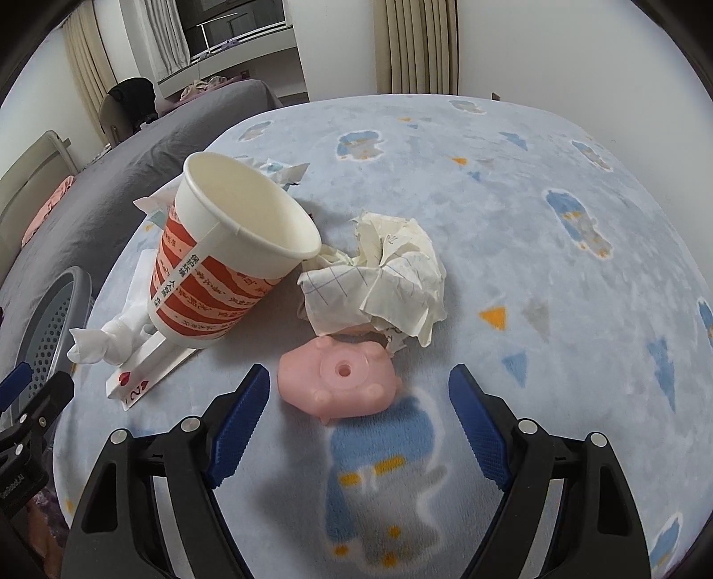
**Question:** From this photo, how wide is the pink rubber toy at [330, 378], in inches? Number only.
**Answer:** 1.3

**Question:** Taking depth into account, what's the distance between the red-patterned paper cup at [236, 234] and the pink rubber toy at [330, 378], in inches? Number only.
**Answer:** 2.4

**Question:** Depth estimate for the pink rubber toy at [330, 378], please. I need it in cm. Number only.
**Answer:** 9.9

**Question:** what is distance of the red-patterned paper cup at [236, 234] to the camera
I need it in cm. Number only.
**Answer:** 8.1

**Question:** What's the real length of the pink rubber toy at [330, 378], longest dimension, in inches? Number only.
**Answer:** 1.8

